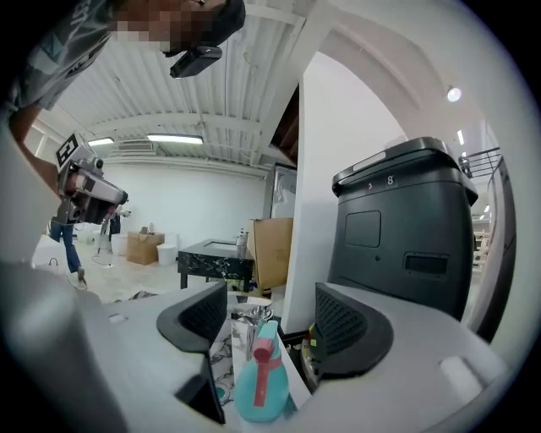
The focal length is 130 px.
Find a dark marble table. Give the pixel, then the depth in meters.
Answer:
[210,254], 0.793 meters

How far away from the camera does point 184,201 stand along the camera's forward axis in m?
2.94

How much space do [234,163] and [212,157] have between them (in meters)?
0.65

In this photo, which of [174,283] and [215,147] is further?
[215,147]

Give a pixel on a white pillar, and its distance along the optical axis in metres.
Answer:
(326, 186), 0.782 metres

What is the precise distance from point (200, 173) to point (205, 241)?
258.5cm

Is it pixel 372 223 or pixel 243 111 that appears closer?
pixel 372 223

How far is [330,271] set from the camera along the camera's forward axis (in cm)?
54.0

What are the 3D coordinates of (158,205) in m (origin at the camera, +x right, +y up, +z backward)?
(-2.997, 0.306, -2.716)

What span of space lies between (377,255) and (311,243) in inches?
15.94

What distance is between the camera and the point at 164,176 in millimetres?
2813

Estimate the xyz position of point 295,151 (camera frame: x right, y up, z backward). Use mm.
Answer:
(456, 1260, -2264)

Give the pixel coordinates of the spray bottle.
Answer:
[259,382]

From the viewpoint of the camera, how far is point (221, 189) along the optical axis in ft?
10.69

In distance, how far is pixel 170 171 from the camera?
113.09 inches

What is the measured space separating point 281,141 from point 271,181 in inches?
41.42

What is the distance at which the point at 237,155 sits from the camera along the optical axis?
3.12m

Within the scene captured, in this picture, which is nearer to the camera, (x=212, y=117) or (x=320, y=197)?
(x=320, y=197)

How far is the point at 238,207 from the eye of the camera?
3.35 metres

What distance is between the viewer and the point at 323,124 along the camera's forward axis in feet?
2.76

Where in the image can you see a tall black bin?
(398, 227)

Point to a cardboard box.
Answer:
[271,250]
